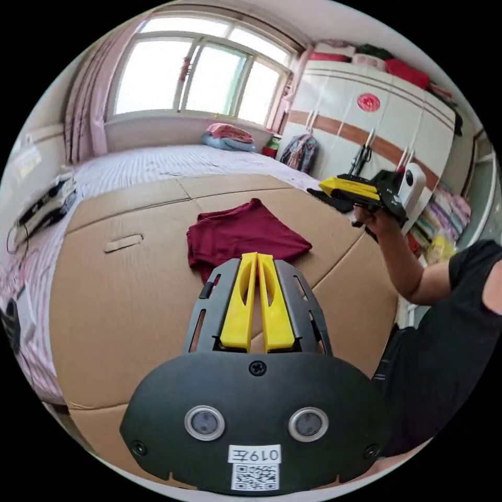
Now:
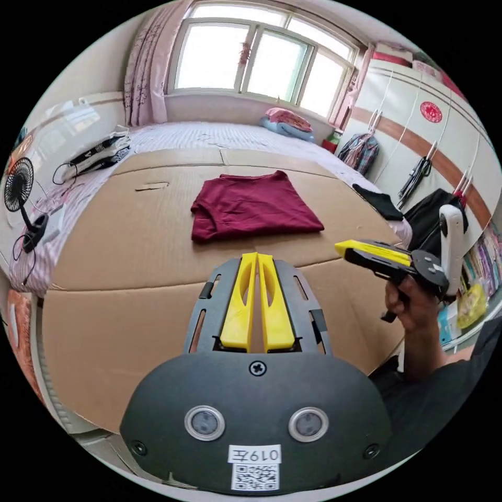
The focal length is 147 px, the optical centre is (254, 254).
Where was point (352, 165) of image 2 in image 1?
[295, 167]
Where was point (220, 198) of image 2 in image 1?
[215, 245]
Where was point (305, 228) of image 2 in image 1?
[298, 252]
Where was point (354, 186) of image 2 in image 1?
[309, 190]
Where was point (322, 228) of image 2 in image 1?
[311, 247]
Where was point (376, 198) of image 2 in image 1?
[331, 197]
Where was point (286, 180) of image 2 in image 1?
[262, 206]
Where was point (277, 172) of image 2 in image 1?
[252, 200]
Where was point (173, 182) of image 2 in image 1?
[146, 232]
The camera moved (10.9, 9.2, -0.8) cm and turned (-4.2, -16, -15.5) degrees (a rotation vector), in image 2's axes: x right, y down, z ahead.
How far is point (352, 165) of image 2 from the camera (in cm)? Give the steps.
Match in image 1: (295, 167)
Lens distortion: too large to triangulate
Depth ≈ 184.6 cm
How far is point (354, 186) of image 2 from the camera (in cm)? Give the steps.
Match in image 1: (309, 190)
Lens distortion: too large to triangulate
Depth ≈ 86.3 cm
